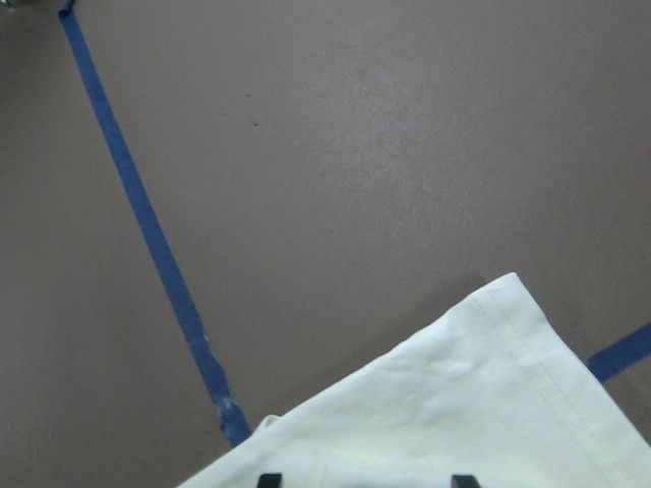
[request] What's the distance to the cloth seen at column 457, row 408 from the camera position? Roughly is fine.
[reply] 0.19m.
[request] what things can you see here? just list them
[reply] white fabric, blue tape, brownish-grey surface, dark gripper tips
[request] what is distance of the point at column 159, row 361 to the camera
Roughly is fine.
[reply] 0.22m.
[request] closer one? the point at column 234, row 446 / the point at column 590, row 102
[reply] The point at column 234, row 446.
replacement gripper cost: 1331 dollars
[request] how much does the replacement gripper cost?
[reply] 1331 dollars
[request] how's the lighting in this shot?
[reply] it's a bit dim and flat, though the white fabric still shows up bright.
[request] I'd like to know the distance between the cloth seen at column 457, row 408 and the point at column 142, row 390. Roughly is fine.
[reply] 0.14m.
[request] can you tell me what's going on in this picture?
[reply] a white piece of fabric is lying on a brownish-grey surface marked with strips of blue tape, with dark gripper tips just showing at the bottom edge.
